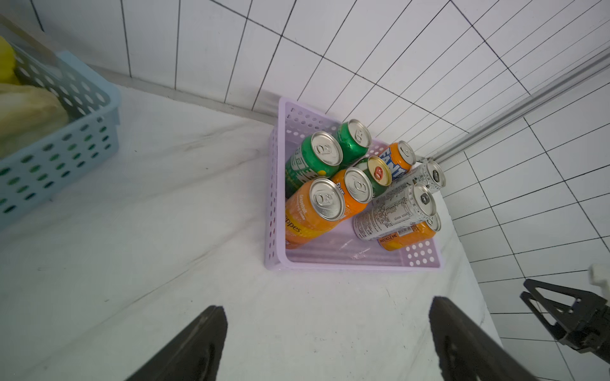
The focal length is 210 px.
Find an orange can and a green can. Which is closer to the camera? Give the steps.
Orange can: pixel (316, 204), depth: about 25.5 cm
Green can: pixel (352, 135), depth: about 35.1 cm
Compare the depths: 25.5 < 35.1
Closer: orange can
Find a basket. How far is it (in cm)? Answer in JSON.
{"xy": [337, 250], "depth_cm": 38.6}
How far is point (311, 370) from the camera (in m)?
0.285
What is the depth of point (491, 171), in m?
0.651
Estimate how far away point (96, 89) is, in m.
0.202
